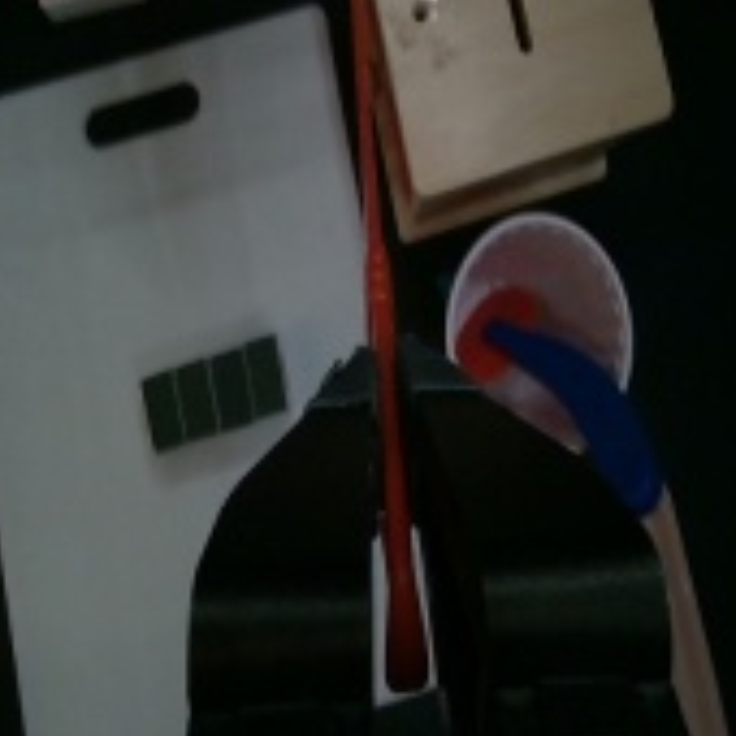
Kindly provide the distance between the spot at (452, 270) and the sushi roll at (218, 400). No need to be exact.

174mm.

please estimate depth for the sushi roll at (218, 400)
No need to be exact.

459mm.

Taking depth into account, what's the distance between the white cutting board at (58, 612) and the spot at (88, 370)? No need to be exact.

123mm.

